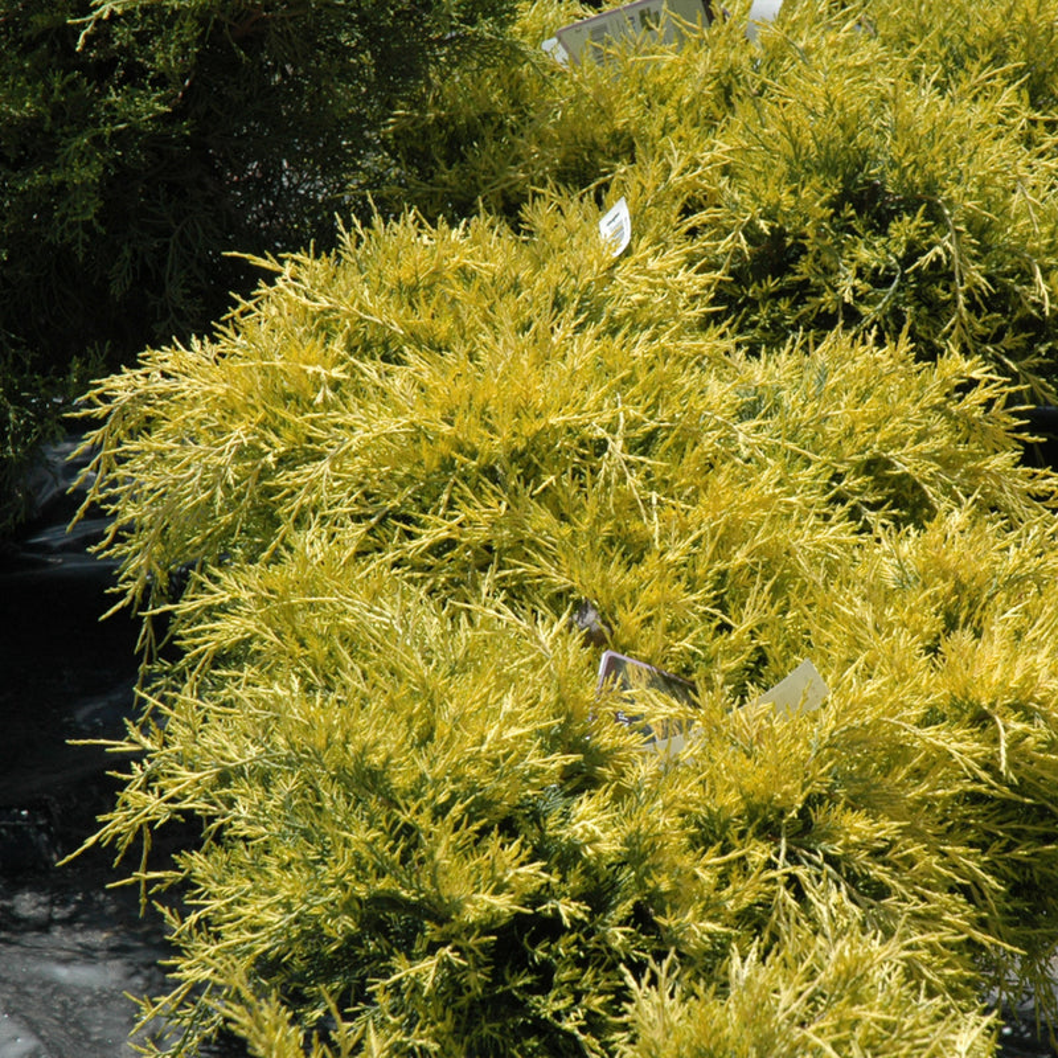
how far away is the plastic plant label near <650, 680> from the white plant tag near <798, 691>
In cm, please. Approximately 12 cm
Checking: how far is the white plant tag near <798, 691> from my camera right now (cm)? Approximately 139 cm
Please tell me the depth of the plastic plant label near <650, 680> as seen from the camera. In cm, please. Approximately 142 cm
closer one? the surface at <476, 857> / the surface at <741, 627> The surface at <476, 857>
What depth does the camera see the surface at <815, 615> at (cm)? Approximately 149 cm
